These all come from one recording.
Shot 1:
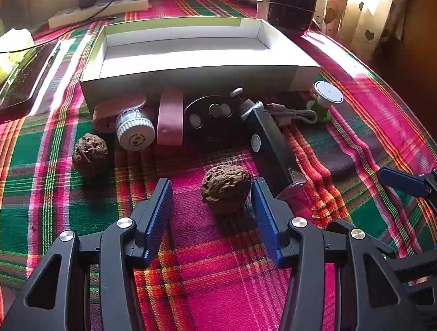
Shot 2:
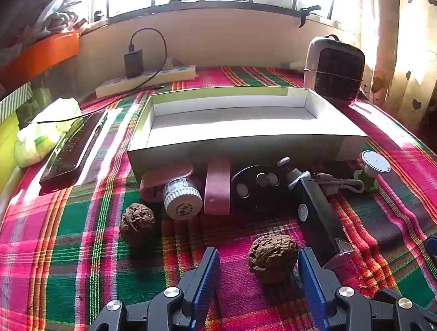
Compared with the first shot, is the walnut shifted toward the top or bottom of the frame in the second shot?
Bottom
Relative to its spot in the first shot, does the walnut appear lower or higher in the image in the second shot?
Lower
